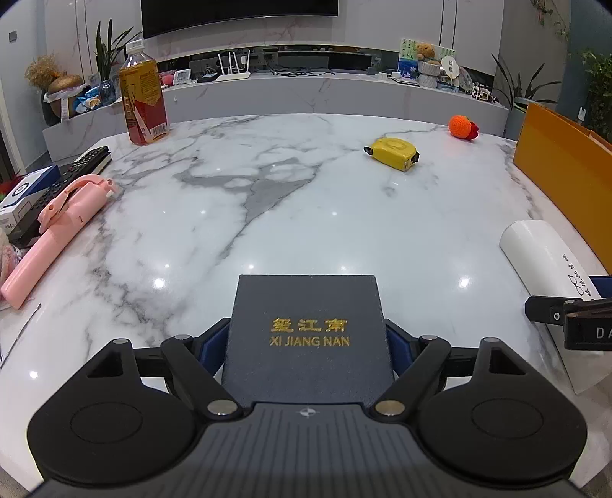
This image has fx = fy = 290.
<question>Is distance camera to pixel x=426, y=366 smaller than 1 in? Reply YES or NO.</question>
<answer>NO</answer>
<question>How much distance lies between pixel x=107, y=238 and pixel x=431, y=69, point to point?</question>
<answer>73.6 in</answer>
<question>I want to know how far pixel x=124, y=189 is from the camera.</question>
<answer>11.3 in</answer>
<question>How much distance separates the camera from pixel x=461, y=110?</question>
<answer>57.1 in</answer>
